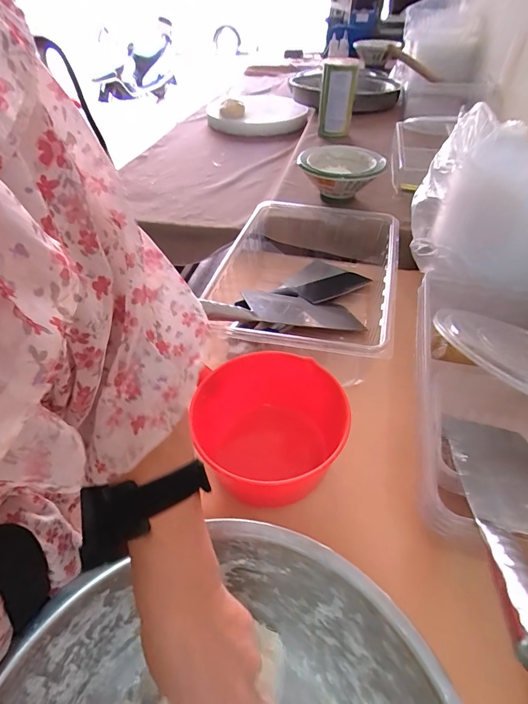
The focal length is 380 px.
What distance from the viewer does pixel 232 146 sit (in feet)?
4.822

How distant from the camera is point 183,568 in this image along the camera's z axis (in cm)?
24.5

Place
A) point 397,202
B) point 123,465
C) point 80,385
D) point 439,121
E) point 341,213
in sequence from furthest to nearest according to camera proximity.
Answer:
point 439,121 > point 397,202 > point 341,213 > point 123,465 > point 80,385

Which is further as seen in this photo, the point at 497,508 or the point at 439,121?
the point at 439,121

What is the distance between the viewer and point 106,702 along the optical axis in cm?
32.1

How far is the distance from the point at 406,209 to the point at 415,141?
1.519 feet

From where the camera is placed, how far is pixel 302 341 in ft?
1.571

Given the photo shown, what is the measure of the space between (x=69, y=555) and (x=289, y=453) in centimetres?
31.3

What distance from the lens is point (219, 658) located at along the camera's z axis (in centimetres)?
23.9

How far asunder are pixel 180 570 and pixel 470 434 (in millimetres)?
382

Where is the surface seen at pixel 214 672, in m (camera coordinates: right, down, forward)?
(-0.031, 0.200, 0.234)

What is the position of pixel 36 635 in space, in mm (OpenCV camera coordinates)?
(-170, 212, 280)

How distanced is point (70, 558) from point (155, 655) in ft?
0.321

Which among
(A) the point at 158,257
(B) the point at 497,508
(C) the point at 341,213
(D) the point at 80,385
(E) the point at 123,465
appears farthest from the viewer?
(C) the point at 341,213

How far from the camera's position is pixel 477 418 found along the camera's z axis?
1.662ft

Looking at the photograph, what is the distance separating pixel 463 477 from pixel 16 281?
0.400 meters

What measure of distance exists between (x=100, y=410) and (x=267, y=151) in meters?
1.374

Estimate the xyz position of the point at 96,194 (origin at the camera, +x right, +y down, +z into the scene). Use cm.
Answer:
(-8.9, -8.4, 19.9)

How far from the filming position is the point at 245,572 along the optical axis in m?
0.351

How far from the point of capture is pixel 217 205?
1.035 meters

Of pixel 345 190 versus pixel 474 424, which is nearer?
pixel 474 424

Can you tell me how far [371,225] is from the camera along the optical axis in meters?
0.741

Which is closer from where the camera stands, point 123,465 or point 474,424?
point 123,465
